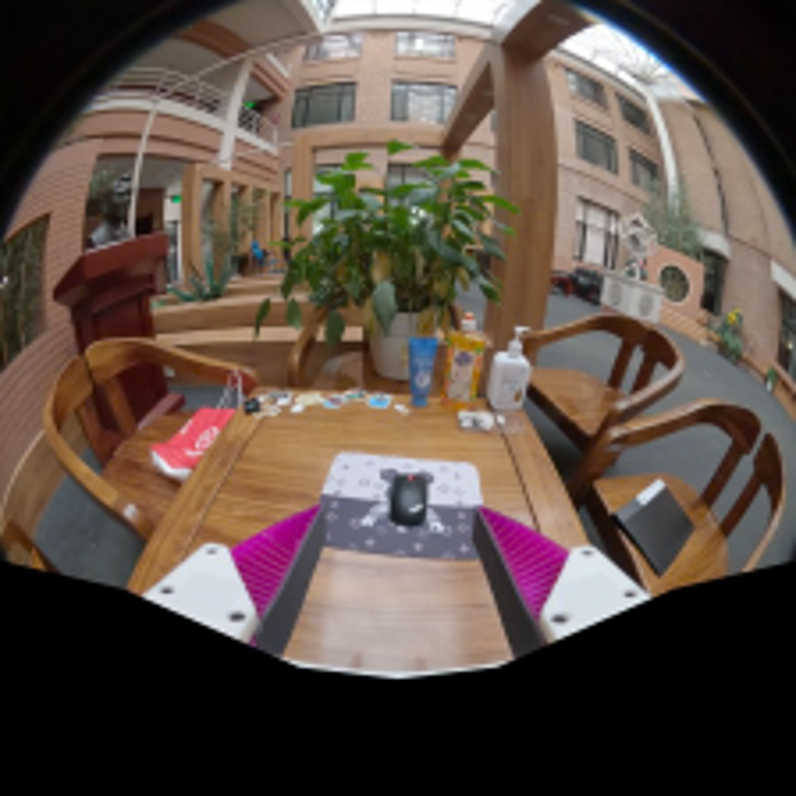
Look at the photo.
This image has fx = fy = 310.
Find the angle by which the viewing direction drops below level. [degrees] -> 29
